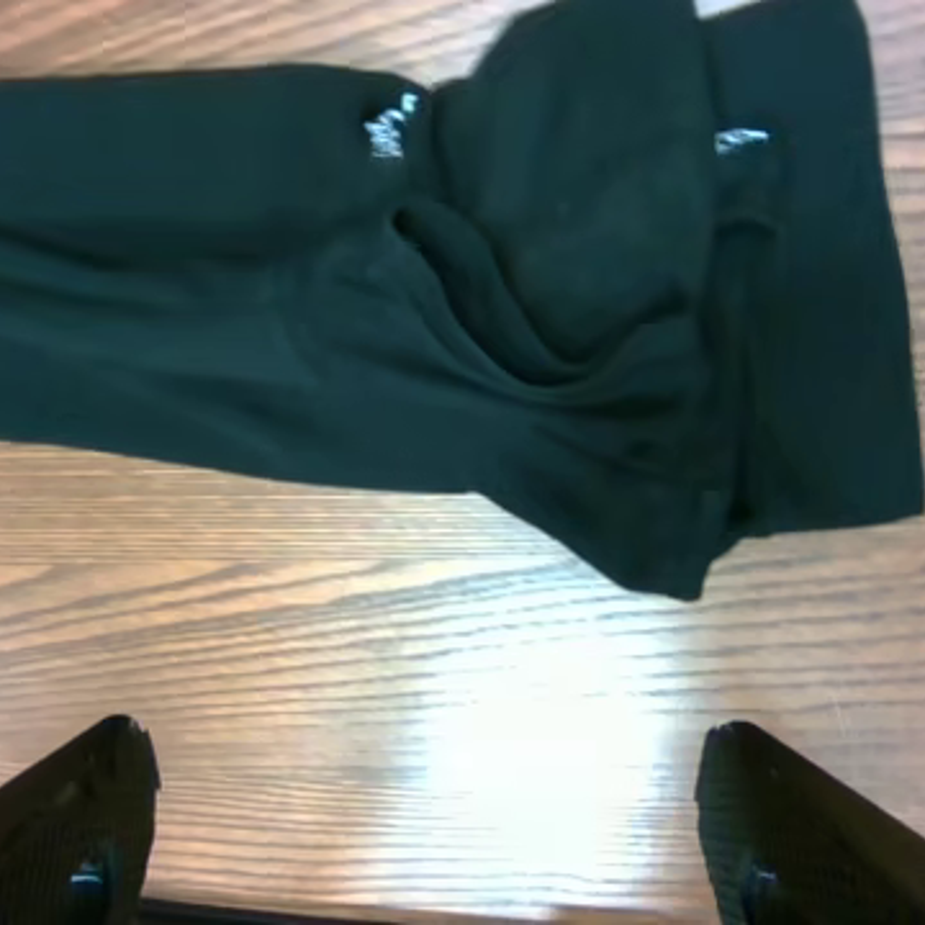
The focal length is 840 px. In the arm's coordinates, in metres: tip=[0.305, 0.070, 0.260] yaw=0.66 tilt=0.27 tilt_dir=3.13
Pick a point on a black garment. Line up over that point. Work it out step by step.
Black garment: pixel (520, 286)
Going straight down, the gripper lands at: (558, 400)
Error right in the image ≈ -0.018 m
Error up in the image ≈ 0.041 m
Image right, in the arm's axes = (cos(yaw), sin(yaw)) = (cos(0.66), sin(0.66)) = (0.790, 0.613)
Image up, in the arm's axes = (-sin(yaw), cos(yaw)) = (-0.613, 0.790)
Move = error right * image right + error up * image up = -0.018 * (0.790, 0.613) + 0.041 * (-0.613, 0.790) = (-0.039, 0.021) m
Goal = tip + move = (0.305, 0.070) + (-0.039, 0.021) = (0.266, 0.091) m
Distance to move = sqrt((-0.039)^2 + 0.021^2) = 0.044 m
Already lined up (within 0.02 m)? 0.044 >= 0.02, so no
